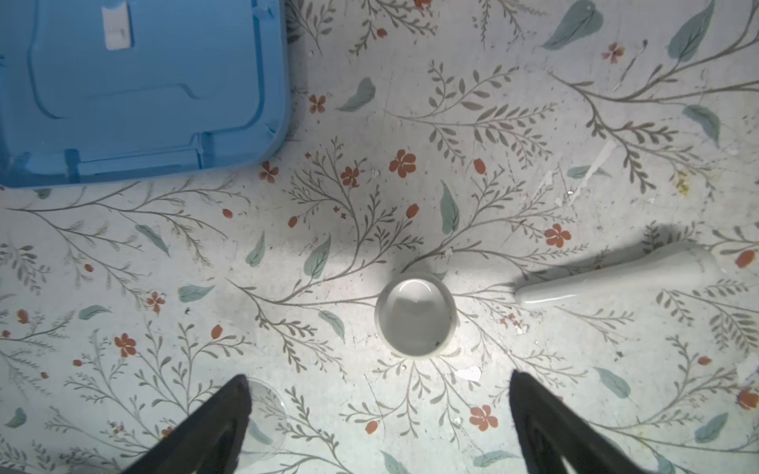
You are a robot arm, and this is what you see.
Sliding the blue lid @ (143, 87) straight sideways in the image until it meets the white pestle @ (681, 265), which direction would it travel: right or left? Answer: Right.
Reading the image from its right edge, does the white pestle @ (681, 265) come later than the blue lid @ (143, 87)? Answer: No.
